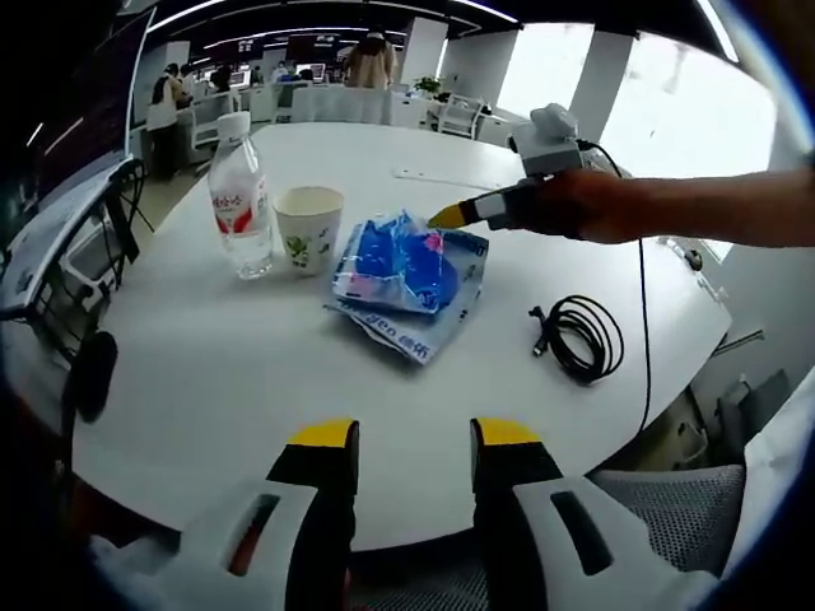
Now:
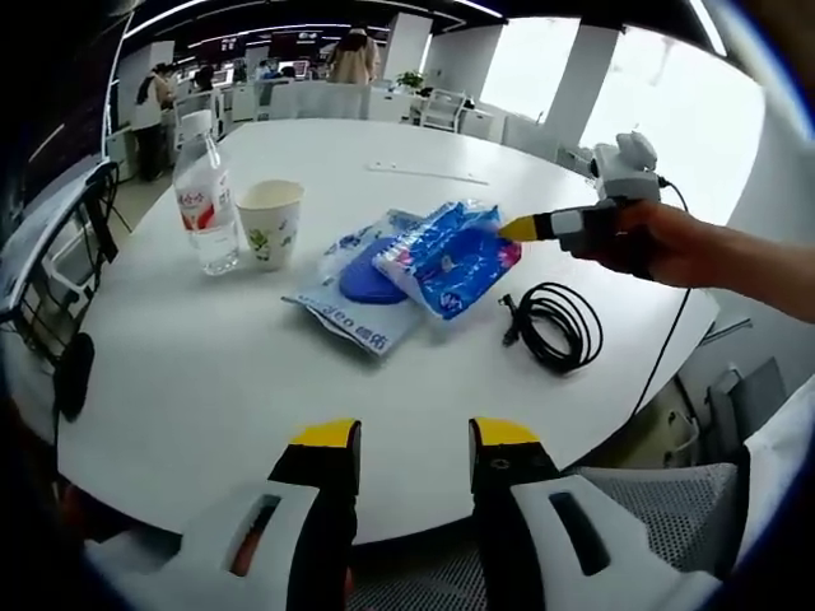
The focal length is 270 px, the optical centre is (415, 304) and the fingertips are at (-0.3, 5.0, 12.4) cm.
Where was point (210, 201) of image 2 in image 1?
[249, 205]
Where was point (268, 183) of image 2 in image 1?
[305, 190]
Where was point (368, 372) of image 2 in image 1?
[409, 381]
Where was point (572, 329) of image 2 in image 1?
[595, 339]
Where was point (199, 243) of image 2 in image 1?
[233, 247]
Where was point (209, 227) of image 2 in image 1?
[246, 231]
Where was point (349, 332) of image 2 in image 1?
[393, 342]
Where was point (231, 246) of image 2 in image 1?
[266, 250]
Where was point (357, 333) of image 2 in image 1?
[401, 342]
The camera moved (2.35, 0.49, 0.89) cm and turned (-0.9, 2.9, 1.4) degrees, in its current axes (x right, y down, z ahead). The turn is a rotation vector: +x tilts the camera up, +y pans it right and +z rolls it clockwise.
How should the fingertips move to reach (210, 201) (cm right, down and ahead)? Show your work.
Match in image 1: (249, 205)
Lens distortion: too large to triangulate
Depth by eye ≈ 17.8 cm
Right of the camera ≈ -18.5 cm
Down from the camera ≈ -9.3 cm
From the fingertips = (right, down, depth) − fingertips = (-18.5, -9.3, 17.8) − (-0.3, 5.0, 12.4) = (-18.2, -14.3, 5.4) cm
Between the fingers? no
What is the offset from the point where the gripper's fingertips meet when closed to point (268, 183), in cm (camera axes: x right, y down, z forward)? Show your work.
Match in image 1: (305, 190)
Lens distortion: too large to triangulate
Depth by eye ≈ 23.5 cm
Right of the camera ≈ -15.7 cm
Down from the camera ≈ -12.8 cm
From the fingertips = (right, down, depth) − fingertips = (-15.7, -12.8, 23.5) − (-0.3, 5.0, 12.4) = (-15.4, -17.8, 11.1) cm
Between the fingers? no
